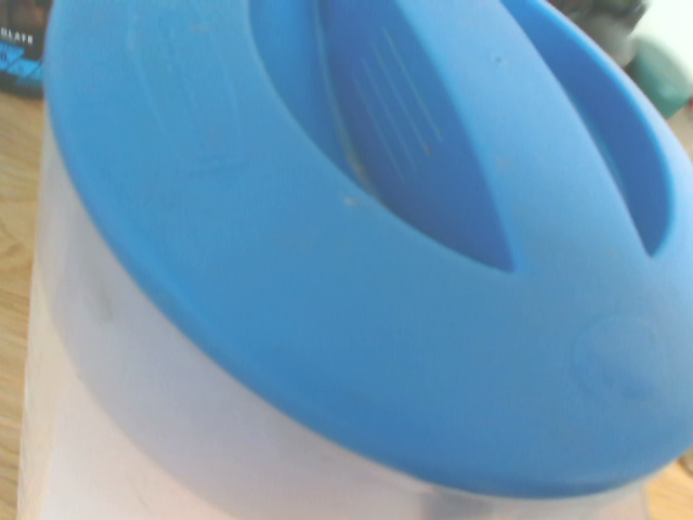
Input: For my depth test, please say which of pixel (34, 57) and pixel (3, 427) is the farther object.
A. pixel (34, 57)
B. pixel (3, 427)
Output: A
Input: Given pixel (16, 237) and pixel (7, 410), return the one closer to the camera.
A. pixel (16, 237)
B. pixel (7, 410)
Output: B
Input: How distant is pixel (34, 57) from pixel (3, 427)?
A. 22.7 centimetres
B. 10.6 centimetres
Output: A
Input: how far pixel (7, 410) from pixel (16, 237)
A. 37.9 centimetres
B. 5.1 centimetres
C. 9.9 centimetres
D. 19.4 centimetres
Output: C
